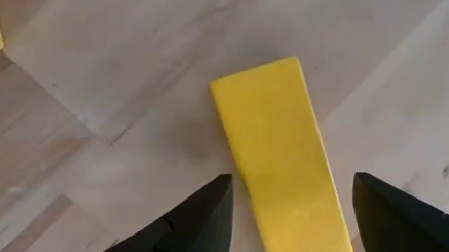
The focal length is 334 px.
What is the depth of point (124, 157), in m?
0.113
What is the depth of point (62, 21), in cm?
10.4
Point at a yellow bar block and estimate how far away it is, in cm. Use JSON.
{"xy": [285, 180], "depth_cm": 11.0}
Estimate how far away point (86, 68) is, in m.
0.107
